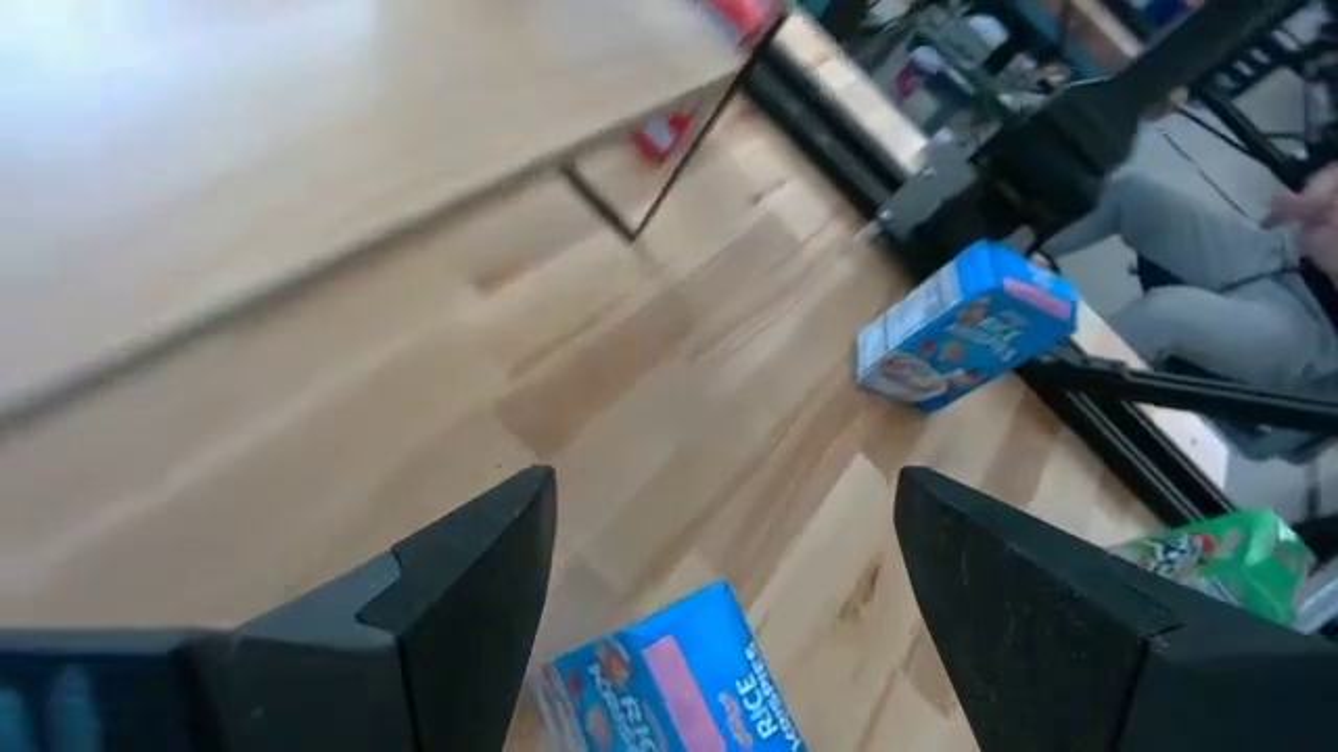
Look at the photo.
Operator: The blue box seen at 987,314 is the target. Which way does the green cereal box seen at 1238,556 have to move in the image to reach it, right or left?
Robot: Left
Operator: On the screen, which way vertically is the green cereal box seen at 1238,556 from the blue box seen at 987,314? Up or down?
Robot: Down
